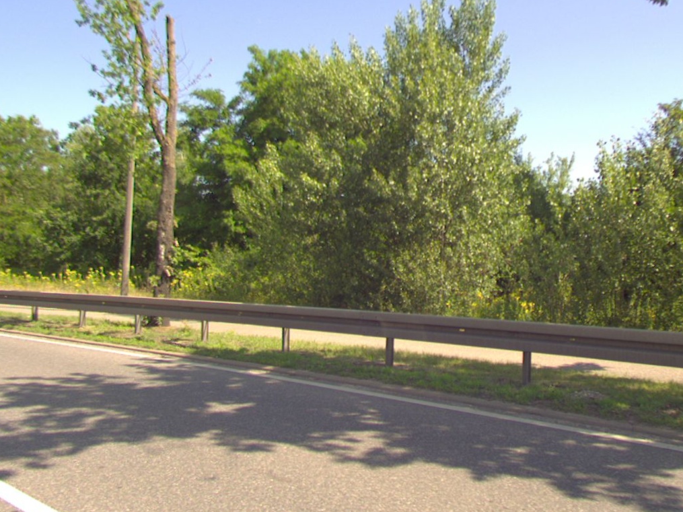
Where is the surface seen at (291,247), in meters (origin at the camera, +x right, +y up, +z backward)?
(-1.52, 0.24, -21.14)

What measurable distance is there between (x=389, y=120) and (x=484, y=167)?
2.68m

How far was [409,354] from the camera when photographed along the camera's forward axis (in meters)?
9.48

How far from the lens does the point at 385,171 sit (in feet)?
53.6

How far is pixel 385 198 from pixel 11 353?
24.5ft

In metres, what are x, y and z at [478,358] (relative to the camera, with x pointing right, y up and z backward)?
(1.91, -1.38, -9.16)

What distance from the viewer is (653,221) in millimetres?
12322

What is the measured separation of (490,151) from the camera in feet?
50.0

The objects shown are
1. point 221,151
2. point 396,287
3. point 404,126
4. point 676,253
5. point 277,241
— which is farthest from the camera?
point 221,151

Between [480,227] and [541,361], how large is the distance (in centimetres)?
582

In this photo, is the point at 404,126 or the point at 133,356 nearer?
the point at 133,356

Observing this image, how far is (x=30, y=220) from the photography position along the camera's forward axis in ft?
146

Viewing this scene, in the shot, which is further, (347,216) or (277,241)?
(277,241)

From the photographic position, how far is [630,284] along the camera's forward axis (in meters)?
12.6

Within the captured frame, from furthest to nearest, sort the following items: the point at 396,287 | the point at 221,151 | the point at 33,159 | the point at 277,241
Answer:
the point at 33,159 → the point at 221,151 → the point at 277,241 → the point at 396,287

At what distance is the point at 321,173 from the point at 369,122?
71.6 inches

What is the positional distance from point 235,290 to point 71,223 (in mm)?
20252

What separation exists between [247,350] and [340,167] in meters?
6.24

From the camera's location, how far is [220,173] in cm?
2985

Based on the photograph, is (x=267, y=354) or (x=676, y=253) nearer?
(x=267, y=354)

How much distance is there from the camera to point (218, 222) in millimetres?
31908

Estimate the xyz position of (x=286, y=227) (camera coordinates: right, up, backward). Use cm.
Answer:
(-136, 70, -1735)

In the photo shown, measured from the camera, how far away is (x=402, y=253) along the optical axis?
1546 centimetres
